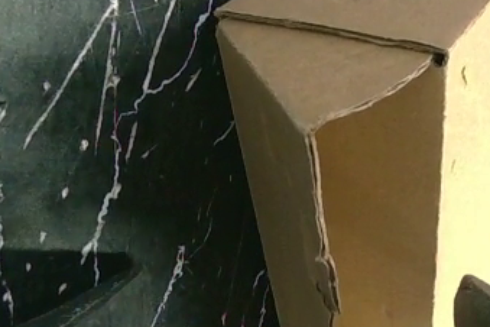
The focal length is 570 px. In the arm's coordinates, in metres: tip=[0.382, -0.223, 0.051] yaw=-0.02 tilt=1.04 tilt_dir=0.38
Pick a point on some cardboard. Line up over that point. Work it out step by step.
Cardboard: at (399, 64)
Going straight down, the gripper lands at: (297, 285)
Error right in the image ≈ 0.007 m
Error up in the image ≈ 0.060 m
Image right, in the arm's axes = (cos(yaw), sin(yaw)) = (cos(-0.02), sin(-0.02)) = (1.000, -0.020)
Image up, in the arm's axes = (-sin(yaw), cos(yaw)) = (0.020, 1.000)
Move = error right × image right + error up × image up = 0.007 × (1.000, -0.020) + 0.060 × (0.020, 1.000) = (0.008, 0.060) m
Target = tip + move = (0.382, -0.223) + (0.008, 0.060) = (0.390, -0.163) m
Length of the move = √(0.008² + 0.060²) = 0.061 m
Already lined up (within 0.02 m)? 0.061 ≥ 0.02, so no
